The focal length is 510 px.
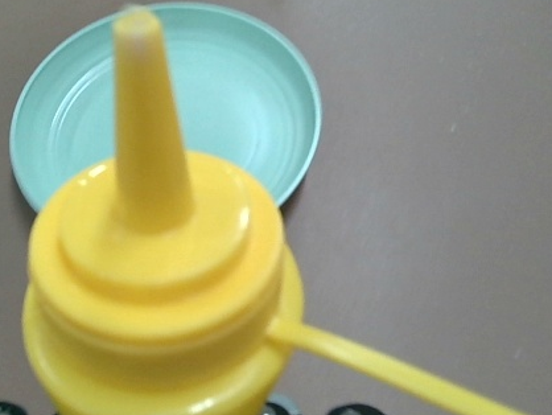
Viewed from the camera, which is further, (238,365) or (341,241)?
(341,241)

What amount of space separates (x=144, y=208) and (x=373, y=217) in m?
0.247

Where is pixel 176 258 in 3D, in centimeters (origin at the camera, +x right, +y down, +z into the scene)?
(-1.7, 0.9, 8.6)

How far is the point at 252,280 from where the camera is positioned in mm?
90

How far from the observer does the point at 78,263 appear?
8.5cm

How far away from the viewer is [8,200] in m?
0.313

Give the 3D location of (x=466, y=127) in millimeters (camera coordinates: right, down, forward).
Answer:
(127, -54, 354)

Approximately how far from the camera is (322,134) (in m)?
0.347

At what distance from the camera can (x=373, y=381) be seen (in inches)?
10.89

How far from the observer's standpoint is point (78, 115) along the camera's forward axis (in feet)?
1.114

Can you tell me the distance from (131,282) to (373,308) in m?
0.228

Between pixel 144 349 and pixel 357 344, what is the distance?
0.701ft

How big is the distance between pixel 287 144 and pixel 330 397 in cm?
15.2

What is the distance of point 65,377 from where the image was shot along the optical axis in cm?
8.8

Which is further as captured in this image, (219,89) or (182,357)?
(219,89)

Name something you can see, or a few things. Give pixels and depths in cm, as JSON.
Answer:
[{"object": "mint plate", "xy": [231, 120], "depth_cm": 34.2}, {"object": "bottle", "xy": [156, 319], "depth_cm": 8.4}]

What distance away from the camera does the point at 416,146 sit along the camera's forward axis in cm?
34.6

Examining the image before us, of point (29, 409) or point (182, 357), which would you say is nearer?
point (182, 357)
